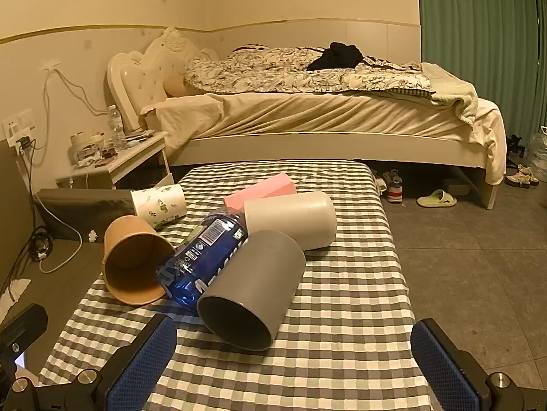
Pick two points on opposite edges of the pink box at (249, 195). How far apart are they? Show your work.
True size ~ 9.6 cm
Endpoints: (224, 205), (292, 181)
Apparent size = sqrt((292 - 224)**2 + (205 - 181)**2) = 72 px
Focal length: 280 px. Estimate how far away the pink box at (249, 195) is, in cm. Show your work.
Depth = focal length * true size / apparent size = 280 * 9.6 / 72 = 37.3 cm
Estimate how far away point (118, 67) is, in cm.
110.4
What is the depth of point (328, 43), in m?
2.210
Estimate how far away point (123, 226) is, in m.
0.278
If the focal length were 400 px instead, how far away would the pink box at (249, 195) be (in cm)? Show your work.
Depth = focal length * true size / apparent size = 400 * 9.6 / 72 = 53.3 cm
